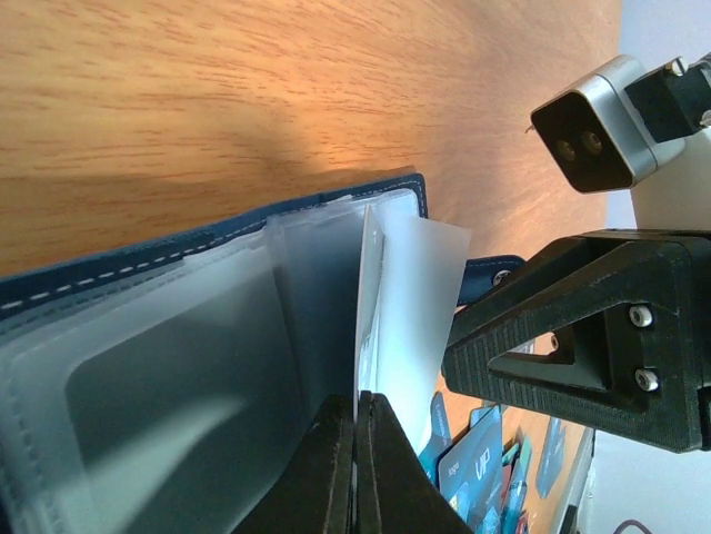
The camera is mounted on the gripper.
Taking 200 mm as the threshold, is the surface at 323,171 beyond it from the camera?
no
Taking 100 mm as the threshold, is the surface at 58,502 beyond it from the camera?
no
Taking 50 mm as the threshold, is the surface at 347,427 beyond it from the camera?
yes
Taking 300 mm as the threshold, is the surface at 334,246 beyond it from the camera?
no
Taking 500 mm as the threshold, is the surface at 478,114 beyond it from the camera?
no
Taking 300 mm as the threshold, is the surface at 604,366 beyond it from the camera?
no
